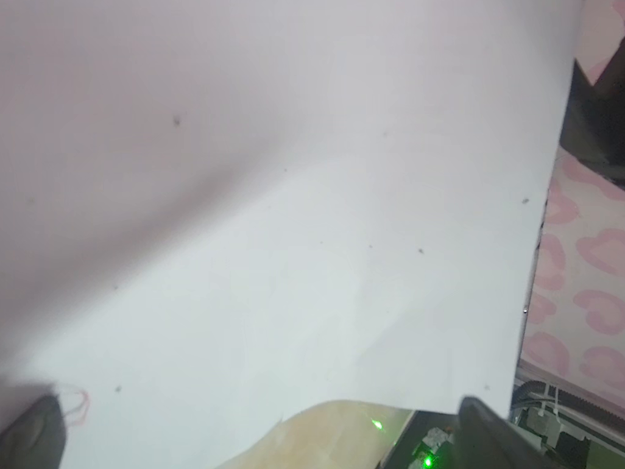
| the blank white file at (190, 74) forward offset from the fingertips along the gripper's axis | 26 millimetres. |
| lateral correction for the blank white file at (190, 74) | Left. |
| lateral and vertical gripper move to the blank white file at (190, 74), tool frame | Left 13 millimetres, then up 69 millimetres. |
